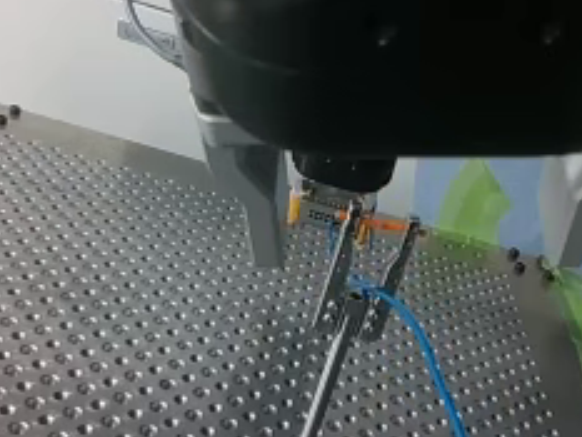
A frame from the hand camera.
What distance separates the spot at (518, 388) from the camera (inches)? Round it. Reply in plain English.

From the lens, the spot at (518, 388) is about 21 in away.

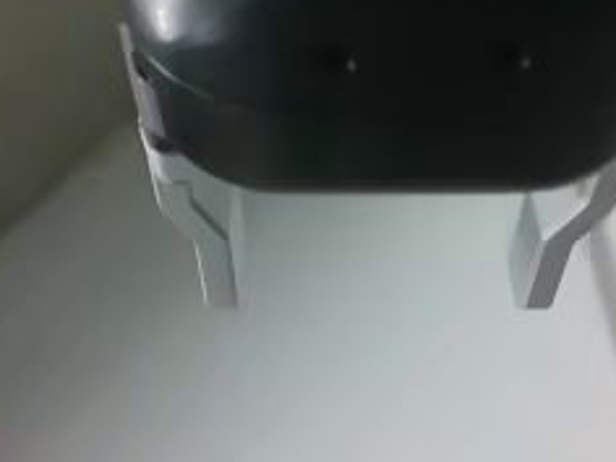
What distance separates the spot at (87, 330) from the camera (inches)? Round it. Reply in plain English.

From the lens, the spot at (87, 330) is about 65 in away.

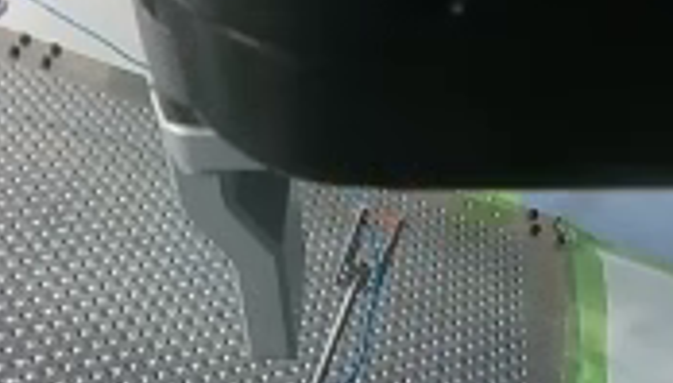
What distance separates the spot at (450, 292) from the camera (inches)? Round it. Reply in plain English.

From the lens, the spot at (450, 292) is about 41 in away.

